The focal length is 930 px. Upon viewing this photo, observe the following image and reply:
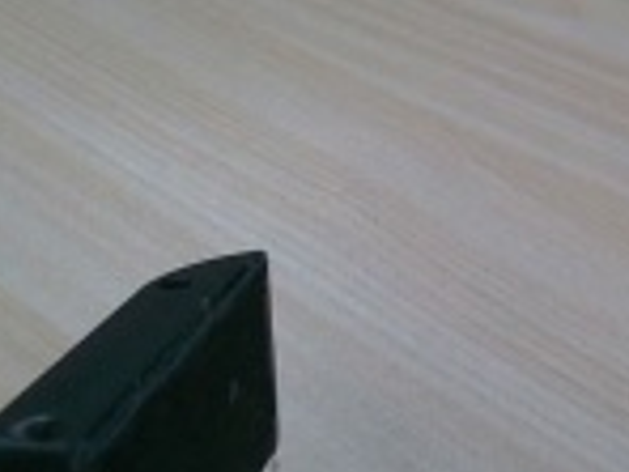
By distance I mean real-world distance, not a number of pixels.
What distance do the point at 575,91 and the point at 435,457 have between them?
0.305 feet

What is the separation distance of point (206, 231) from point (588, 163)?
7.6 cm

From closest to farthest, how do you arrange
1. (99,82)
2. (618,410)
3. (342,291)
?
1. (618,410)
2. (342,291)
3. (99,82)

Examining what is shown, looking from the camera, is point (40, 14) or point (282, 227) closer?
point (282, 227)

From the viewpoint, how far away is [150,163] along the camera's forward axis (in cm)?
19.2

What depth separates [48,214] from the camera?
18.5cm

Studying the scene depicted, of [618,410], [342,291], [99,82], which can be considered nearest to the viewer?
[618,410]

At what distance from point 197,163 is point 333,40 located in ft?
0.15

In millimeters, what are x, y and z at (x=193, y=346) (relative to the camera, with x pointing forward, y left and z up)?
(83, 10, -9)

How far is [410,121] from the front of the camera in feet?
0.64

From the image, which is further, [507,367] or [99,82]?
[99,82]

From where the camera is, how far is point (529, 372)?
0.499 ft

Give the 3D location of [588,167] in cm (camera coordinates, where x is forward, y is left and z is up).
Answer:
(18.2, -5.6, 1.4)

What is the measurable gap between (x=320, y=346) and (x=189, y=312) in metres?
0.07

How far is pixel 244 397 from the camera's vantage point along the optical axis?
0.10 metres

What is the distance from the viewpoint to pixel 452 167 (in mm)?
185

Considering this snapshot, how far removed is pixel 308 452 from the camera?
0.483 feet

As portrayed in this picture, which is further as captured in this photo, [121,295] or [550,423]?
[121,295]

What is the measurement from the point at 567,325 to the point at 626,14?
95mm

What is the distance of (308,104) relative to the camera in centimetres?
20.0

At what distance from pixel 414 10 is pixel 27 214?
0.10 m

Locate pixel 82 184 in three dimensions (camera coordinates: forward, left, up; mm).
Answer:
(189, 42, 10)

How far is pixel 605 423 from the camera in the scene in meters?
0.14
